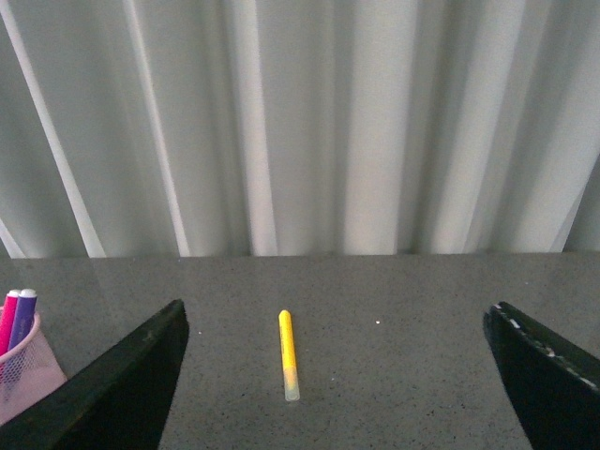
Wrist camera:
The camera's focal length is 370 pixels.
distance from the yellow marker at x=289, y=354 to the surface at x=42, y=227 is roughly 20.6 inches
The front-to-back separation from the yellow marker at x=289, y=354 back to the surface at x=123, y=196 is 7.6 inches.
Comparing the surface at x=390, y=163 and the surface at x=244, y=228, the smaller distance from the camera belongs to the surface at x=390, y=163.
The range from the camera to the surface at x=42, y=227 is 26.1 inches.
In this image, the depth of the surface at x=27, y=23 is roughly 18.4 inches.
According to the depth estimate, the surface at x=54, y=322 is 20.4 inches from the camera.
